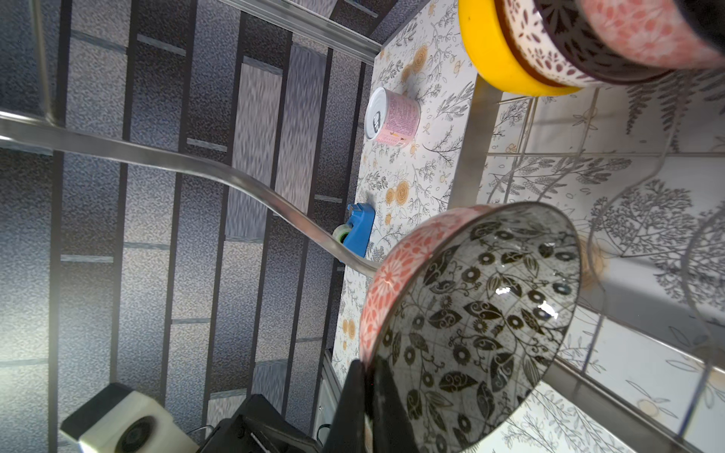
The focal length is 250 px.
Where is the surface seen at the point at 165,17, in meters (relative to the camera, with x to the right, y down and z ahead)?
(-0.373, -0.364, 0.469)

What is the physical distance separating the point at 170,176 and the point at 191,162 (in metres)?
0.464

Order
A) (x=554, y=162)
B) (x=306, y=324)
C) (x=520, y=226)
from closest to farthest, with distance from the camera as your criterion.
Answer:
(x=520, y=226) → (x=554, y=162) → (x=306, y=324)

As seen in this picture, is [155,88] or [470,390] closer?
[470,390]

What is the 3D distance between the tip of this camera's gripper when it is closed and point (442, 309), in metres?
0.078

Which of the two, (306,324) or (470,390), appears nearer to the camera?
(470,390)

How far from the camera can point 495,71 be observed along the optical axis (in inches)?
5.97

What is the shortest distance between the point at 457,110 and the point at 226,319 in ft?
2.012

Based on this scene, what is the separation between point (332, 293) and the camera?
2.254 feet

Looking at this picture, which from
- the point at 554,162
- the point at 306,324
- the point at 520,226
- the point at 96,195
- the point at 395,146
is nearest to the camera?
the point at 520,226

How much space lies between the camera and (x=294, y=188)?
610 mm

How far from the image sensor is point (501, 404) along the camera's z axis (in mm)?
137

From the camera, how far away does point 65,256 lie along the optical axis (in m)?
0.457

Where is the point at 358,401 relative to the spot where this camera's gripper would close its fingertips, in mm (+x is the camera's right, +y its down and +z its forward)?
(-3, -4, -22)

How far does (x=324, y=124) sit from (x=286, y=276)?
361mm

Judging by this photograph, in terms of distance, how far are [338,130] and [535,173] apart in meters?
0.498

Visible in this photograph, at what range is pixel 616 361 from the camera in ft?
0.541

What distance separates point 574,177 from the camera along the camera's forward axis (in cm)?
19.7

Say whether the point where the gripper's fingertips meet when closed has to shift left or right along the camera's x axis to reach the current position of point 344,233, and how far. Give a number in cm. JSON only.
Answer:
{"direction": "left", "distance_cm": 4.3}

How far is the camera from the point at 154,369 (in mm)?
541

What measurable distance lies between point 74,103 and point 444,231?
66.3 cm

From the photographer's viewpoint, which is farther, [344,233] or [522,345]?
[344,233]

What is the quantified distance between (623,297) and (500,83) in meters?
0.152

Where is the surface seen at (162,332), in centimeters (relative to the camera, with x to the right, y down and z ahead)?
(-43.2, 20.5, 53.7)

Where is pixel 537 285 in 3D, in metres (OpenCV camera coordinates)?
(0.094, 0.029, 0.138)

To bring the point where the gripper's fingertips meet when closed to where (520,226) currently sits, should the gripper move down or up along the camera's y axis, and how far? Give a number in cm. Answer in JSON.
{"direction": "up", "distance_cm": 5.2}

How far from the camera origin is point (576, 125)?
0.200m
